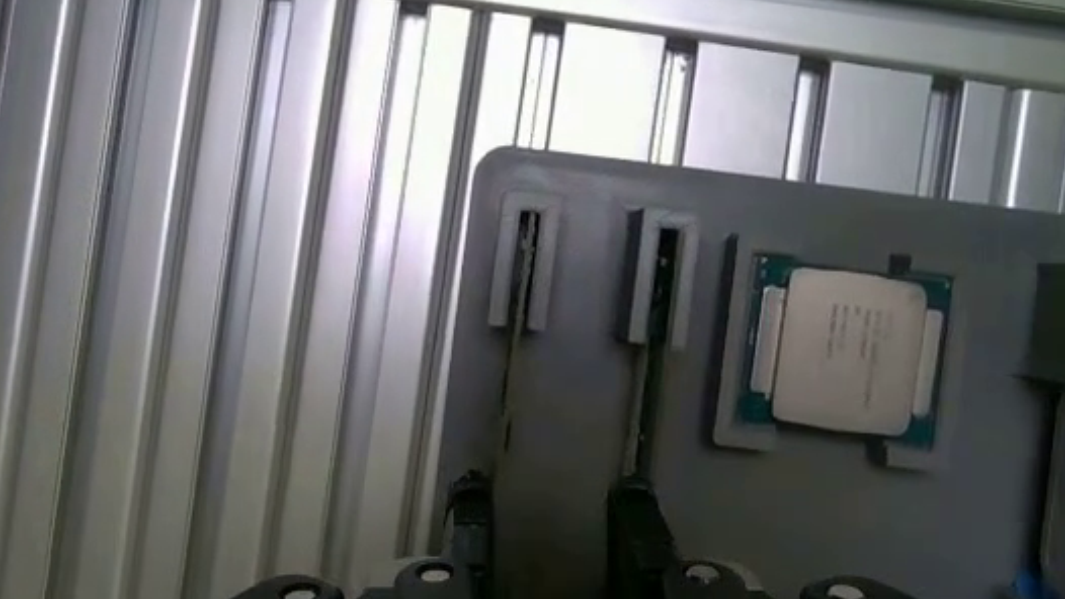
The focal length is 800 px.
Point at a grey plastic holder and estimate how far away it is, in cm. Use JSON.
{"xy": [806, 510], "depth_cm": 22.3}
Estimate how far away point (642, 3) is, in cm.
23.4
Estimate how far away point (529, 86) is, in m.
0.237
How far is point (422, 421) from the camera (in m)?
0.235
